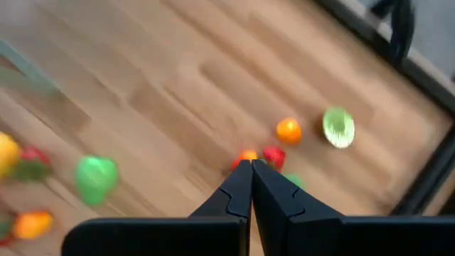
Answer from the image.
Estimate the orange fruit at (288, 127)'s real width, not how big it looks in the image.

~3.1 cm.

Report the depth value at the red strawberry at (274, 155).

~28.4 cm.

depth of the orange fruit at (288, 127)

~28.9 cm.

